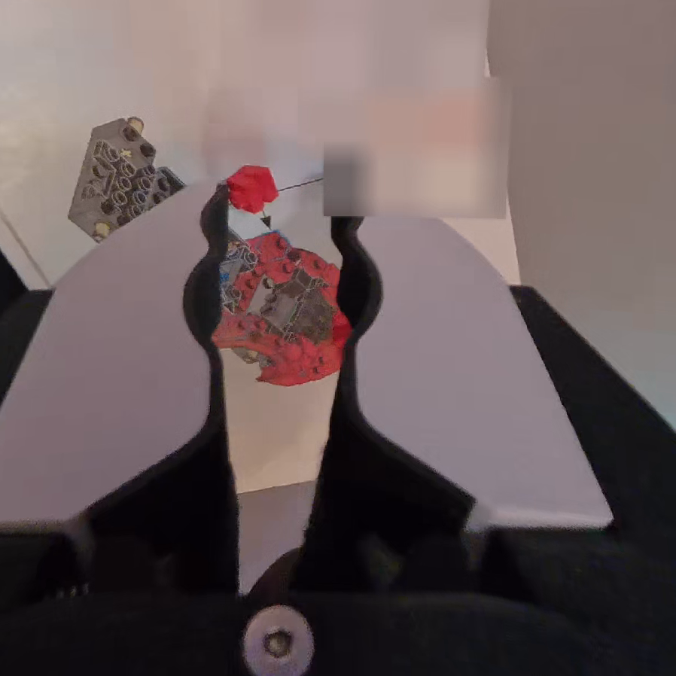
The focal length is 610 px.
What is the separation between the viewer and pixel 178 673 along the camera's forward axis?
53mm

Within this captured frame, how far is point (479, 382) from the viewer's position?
0.268ft

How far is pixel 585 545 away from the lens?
68 mm

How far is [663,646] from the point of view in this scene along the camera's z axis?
0.202 ft

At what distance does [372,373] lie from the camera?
82 mm

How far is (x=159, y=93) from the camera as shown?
0.407 ft

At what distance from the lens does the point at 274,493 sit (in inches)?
9.02
